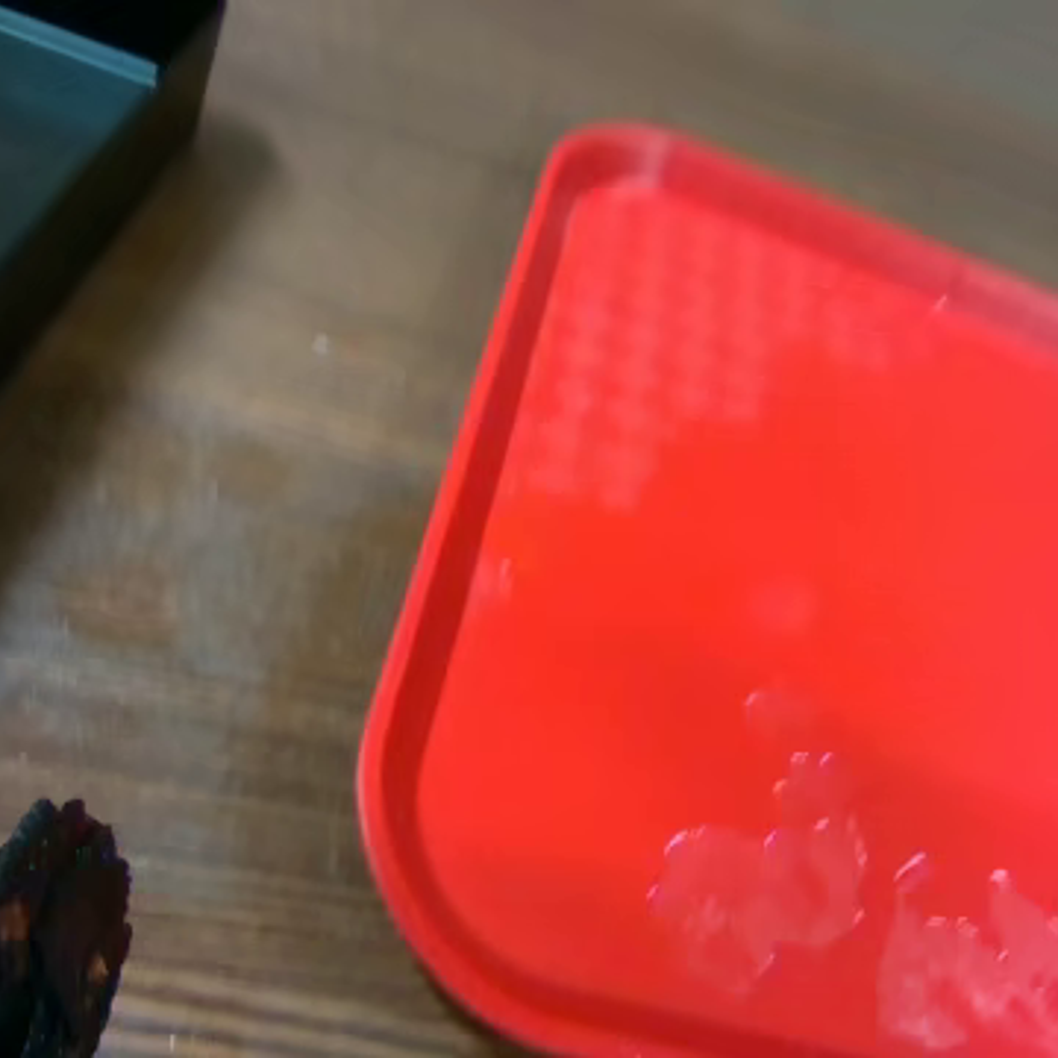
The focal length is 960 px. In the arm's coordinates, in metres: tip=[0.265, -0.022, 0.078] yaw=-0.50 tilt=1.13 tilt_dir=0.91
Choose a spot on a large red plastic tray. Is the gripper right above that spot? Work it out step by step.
Large red plastic tray: at (909, 571)
Going straight down, the gripper lands at: (434, 1012)
Offset right in the picture ≈ 0.128 m
Offset up in the picture ≈ 0.127 m
Picture right, in the arm's axes = (cos(yaw), sin(yaw)) = (cos(-0.50), sin(-0.50)) = (0.878, -0.479)
Picture up, in the arm's axes = (-sin(yaw), cos(yaw)) = (0.479, 0.878)
Move = offset right × picture right + offset up × picture up = 0.128 × (0.878, -0.479) + 0.127 × (0.479, 0.878) = (0.173, 0.050) m
Target = tip + move = (0.265, -0.022) + (0.173, 0.050) = (0.438, 0.028) m
Distance to move = √(0.173² + 0.050²) = 0.180 m
Lined up (within 0.02 m)? 0.180 ≥ 0.02, so no
